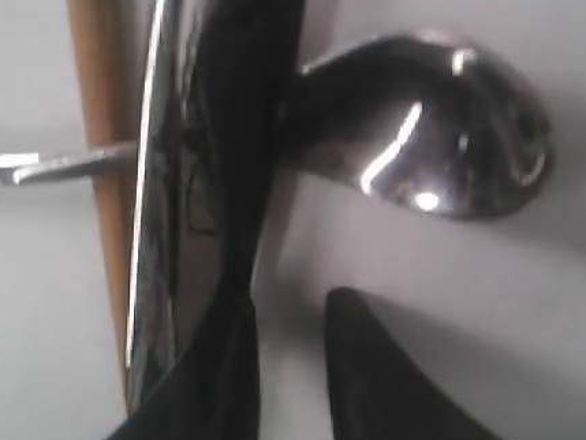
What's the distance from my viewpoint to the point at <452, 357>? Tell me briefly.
Close to 5.0 inches.

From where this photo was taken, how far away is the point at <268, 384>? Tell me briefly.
Its depth is about 5.4 inches.

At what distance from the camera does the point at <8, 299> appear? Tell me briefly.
Its depth is about 5.9 inches.

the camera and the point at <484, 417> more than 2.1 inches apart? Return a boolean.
True

